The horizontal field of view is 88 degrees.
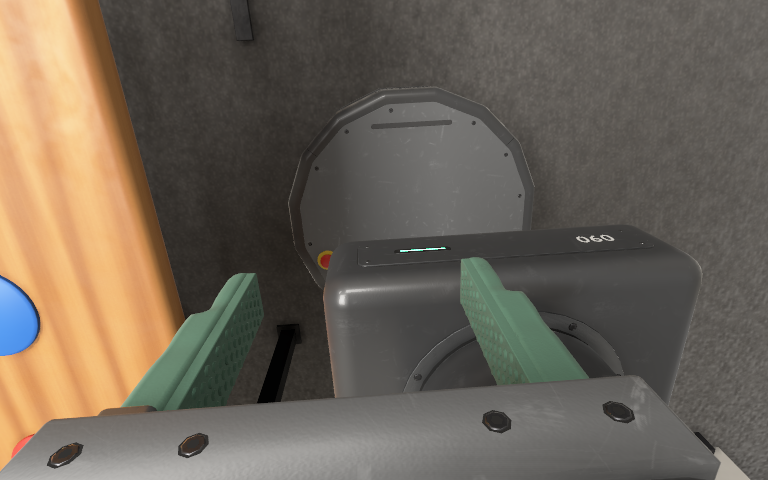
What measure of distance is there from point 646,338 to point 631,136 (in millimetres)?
1024

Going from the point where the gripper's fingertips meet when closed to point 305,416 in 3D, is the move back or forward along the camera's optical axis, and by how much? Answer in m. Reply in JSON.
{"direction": "back", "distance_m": 0.093}

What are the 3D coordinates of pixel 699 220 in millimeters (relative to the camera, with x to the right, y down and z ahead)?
(951, -59, 1198)

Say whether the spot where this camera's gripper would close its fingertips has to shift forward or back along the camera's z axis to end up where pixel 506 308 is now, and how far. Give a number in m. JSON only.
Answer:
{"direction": "back", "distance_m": 0.041}

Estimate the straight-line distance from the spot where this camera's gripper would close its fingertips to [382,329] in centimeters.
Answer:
10.7

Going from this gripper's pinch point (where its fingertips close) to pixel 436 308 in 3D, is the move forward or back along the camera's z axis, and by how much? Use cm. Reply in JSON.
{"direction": "forward", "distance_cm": 9.5}

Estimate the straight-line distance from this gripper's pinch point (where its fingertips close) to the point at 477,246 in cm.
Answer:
15.3

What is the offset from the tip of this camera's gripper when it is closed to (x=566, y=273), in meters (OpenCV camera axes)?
(0.129, 0.003, 0.097)

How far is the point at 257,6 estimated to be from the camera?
0.94 metres

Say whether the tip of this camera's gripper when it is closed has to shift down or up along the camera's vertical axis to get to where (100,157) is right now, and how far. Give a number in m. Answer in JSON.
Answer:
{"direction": "up", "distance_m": 0.089}

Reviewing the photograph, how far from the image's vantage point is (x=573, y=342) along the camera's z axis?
0.838 ft

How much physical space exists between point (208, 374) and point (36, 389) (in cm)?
46.1

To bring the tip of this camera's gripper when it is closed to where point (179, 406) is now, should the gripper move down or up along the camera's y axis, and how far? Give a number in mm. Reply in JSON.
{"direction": "down", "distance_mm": 19}

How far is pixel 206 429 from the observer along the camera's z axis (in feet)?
0.23

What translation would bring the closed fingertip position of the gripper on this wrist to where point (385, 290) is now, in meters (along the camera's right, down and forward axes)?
(0.010, 0.013, 0.093)

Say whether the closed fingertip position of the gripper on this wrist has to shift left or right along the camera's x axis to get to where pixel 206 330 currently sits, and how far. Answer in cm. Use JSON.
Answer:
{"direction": "left", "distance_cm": 4.4}

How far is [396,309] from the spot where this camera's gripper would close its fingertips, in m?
0.10

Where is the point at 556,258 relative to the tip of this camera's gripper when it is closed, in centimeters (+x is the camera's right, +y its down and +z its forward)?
(12.7, -0.7, 10.8)

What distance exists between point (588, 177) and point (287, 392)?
117.0 cm

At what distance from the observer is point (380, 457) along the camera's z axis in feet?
0.20
